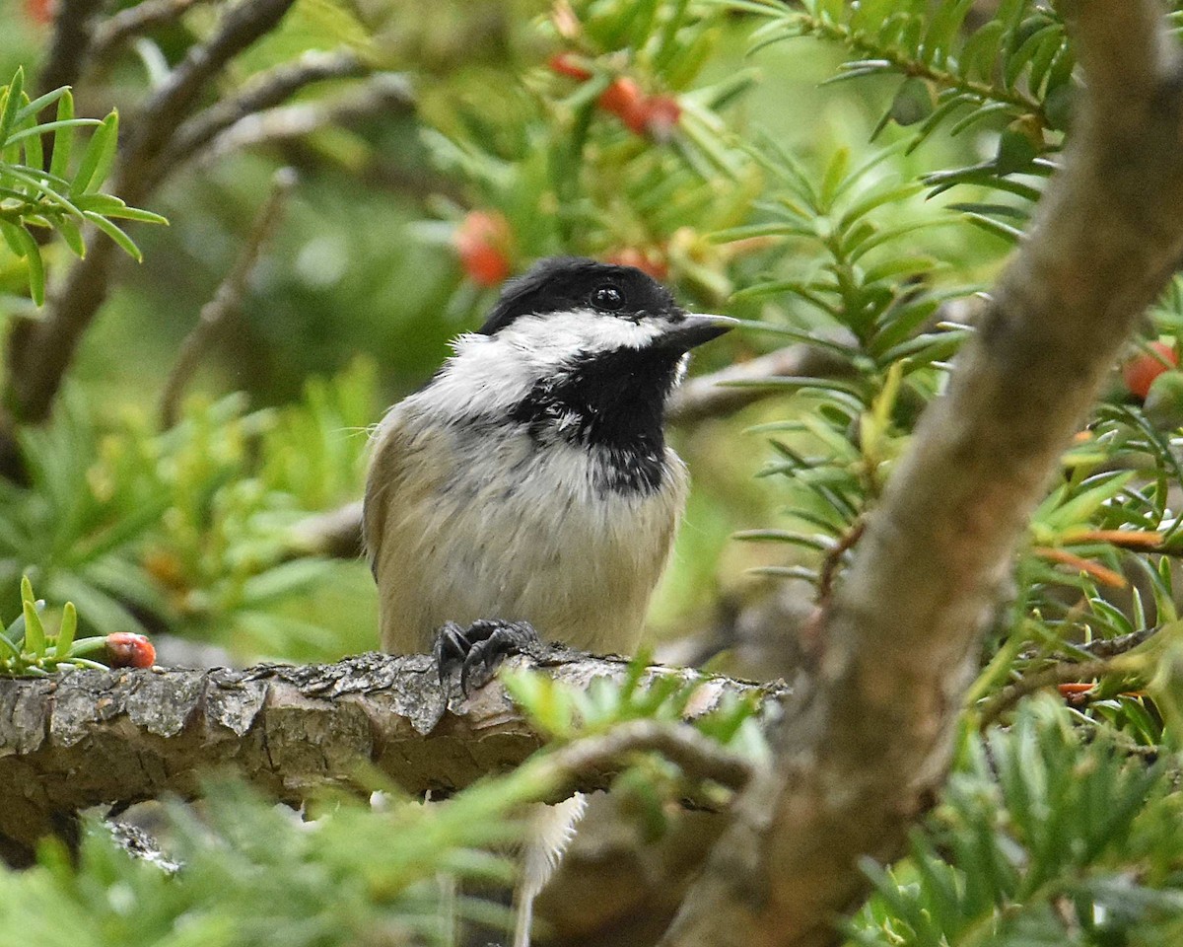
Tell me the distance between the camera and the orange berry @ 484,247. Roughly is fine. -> 33 centimeters
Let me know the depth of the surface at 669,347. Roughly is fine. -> 32 centimeters
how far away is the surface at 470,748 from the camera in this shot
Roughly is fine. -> 23 centimeters
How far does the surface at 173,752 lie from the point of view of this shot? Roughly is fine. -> 24 centimeters
